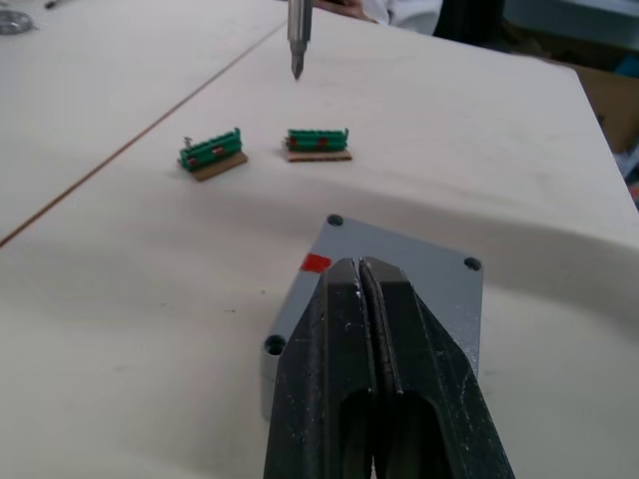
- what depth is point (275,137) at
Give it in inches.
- 12.5 inches
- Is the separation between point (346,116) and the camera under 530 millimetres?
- yes
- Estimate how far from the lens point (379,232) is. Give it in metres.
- 0.178 metres
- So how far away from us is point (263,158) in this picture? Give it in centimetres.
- 29.6 centimetres
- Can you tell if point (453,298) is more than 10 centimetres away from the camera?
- yes
